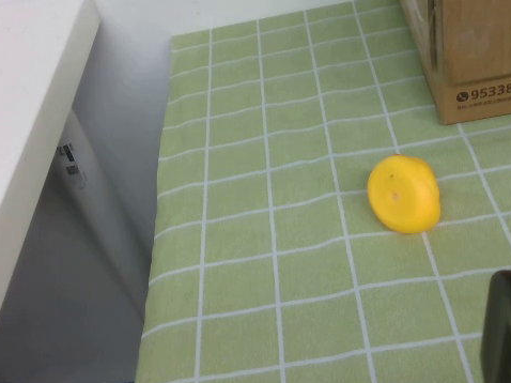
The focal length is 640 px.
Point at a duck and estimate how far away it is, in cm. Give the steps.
Location: (404, 195)
Edges: (404, 155), (404, 233)
Size in pixels = 233 − 155 = 78 px
Actual size ≈ 5.0 cm
Depth = focal length × actual size / size in pixels = 640 × 5.0 / 78 = 41.0 cm
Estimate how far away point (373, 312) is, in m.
0.380
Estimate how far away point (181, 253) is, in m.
0.457
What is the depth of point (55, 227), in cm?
77.9
